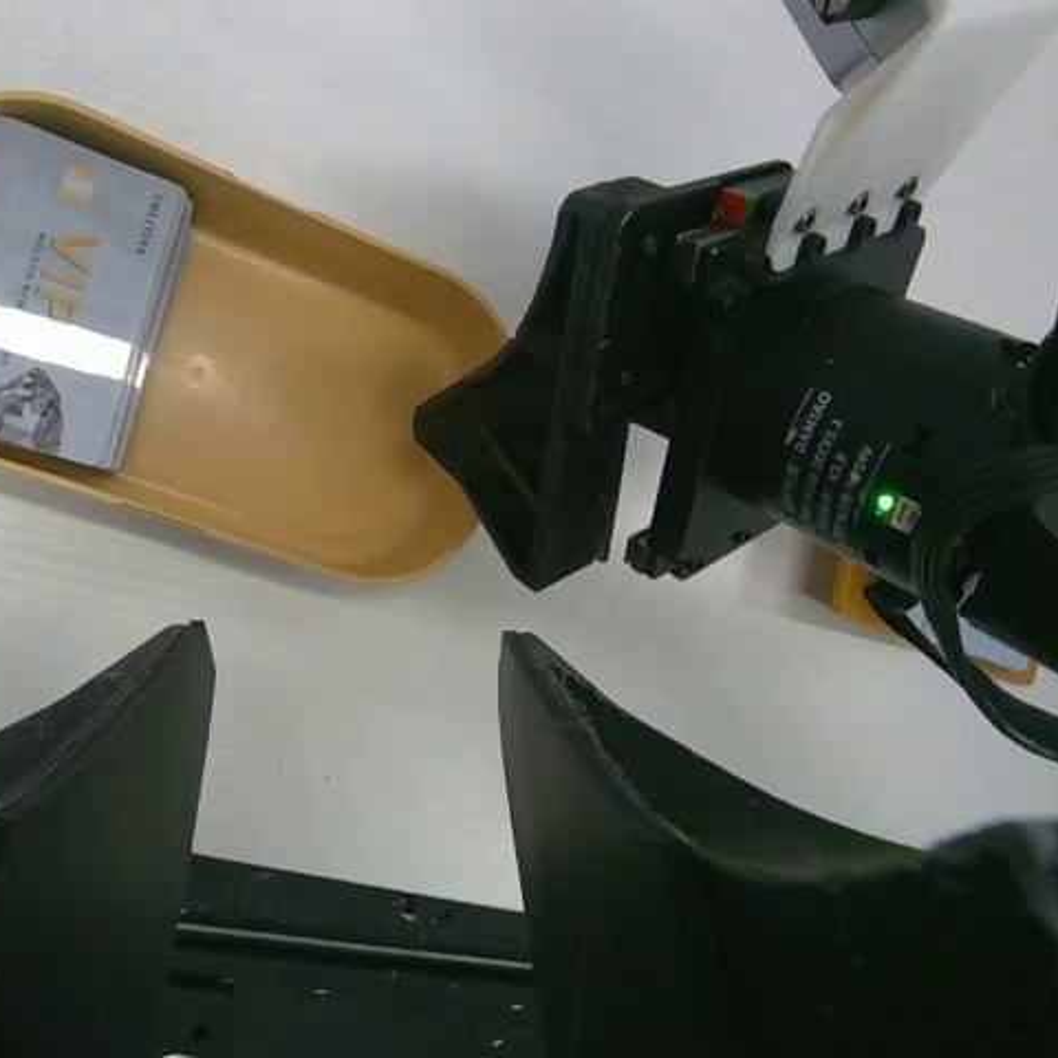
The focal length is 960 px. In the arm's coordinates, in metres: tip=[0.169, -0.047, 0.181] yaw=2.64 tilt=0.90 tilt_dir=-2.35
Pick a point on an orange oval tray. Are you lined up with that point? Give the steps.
Orange oval tray: at (322, 452)
Going straight down, the gripper lands at: (205, 571)
Gap right in the image ≈ 0.040 m
Gap up in the image ≈ 0.040 m
Image right, in the arm's axes = (cos(yaw), sin(yaw)) = (cos(2.64), sin(2.64)) = (-0.877, 0.481)
Image up, in the arm's axes = (-sin(yaw), cos(yaw)) = (-0.481, -0.877)
Move = gap right × image right + gap up × image up = 0.040 × (-0.877, 0.481) + 0.040 × (-0.481, -0.877) = (-0.054, -0.016) m
Target = tip + move = (0.169, -0.047) + (-0.054, -0.016) = (0.115, -0.063) m
Distance to move = √((-0.054)² + (-0.016)²) = 0.056 m
Lined up (within 0.02 m)? 0.056 ≥ 0.02, so no
